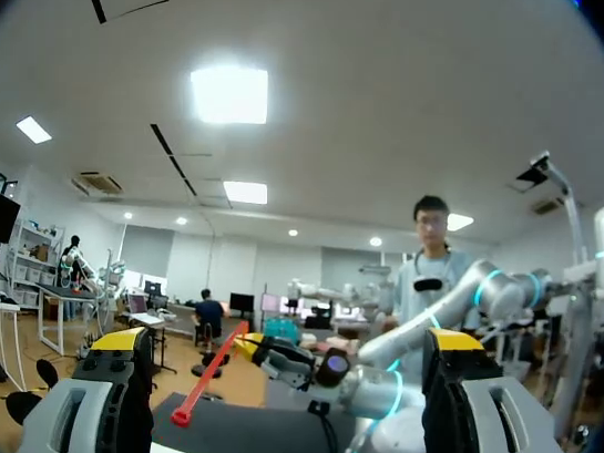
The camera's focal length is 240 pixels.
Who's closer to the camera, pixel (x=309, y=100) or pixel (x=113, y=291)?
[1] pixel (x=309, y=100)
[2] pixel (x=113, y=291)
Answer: 1
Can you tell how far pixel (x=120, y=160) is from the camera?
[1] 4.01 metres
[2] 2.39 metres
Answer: 2
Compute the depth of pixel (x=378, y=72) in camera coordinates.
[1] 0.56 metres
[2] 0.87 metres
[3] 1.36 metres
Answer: 3
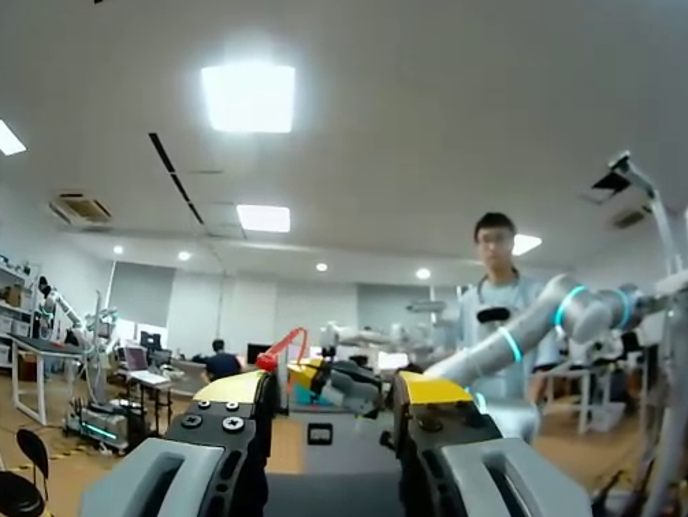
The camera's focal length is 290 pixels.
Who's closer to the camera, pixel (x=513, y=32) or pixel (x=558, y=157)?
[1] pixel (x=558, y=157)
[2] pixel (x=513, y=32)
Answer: 2
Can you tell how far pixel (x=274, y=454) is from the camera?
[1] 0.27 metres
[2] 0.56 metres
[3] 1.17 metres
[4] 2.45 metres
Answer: 4
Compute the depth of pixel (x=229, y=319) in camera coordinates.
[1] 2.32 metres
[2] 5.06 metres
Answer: 2
